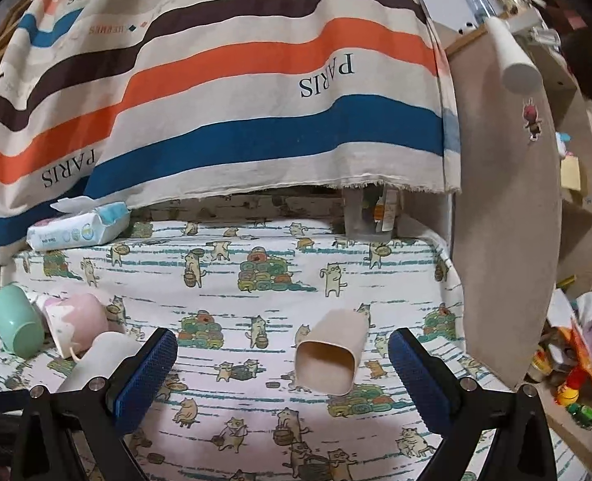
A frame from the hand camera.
So how far away from us is the surface at (291, 86) in this picture? (Unit: centimeters) Digits only.
35.1
Is the camera more than 30 cm away from the surface at (408, 195)? Return a boolean.
true
What's the camera's distance to the surface at (292, 102)? (Unit: centimeters) Digits only.
35.6
What depth would a depth sensor at the camera report for the surface at (231, 268)? (Unit: centimeters) Digits only.
34.2
how far the surface at (231, 268) from the surface at (408, 195)
(Unit: centimeters) Digits only.
36.9
is the camera less than 20 cm away from the surface at (304, 79)
Return a boolean.
false
Find the distance between the surface at (265, 342) and the surface at (291, 86). (Unit: centimeters) Digits only.
39.7
